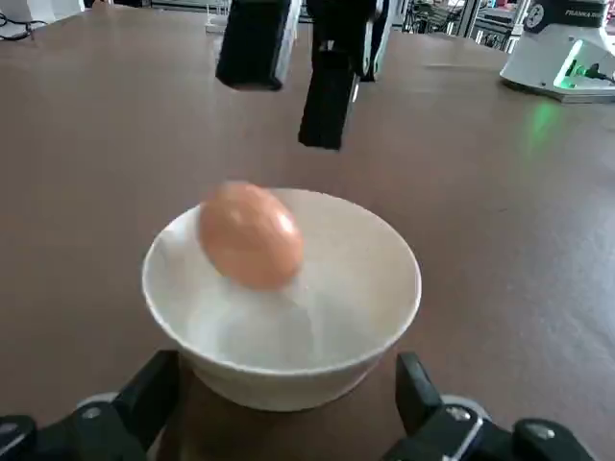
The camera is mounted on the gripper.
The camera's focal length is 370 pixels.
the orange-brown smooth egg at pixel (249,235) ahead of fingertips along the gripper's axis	1.9 cm
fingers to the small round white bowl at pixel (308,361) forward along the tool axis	1.2 cm
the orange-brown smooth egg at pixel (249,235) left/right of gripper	Left
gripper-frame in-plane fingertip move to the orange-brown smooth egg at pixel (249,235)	Left by 1.9 cm, up by 4.9 cm
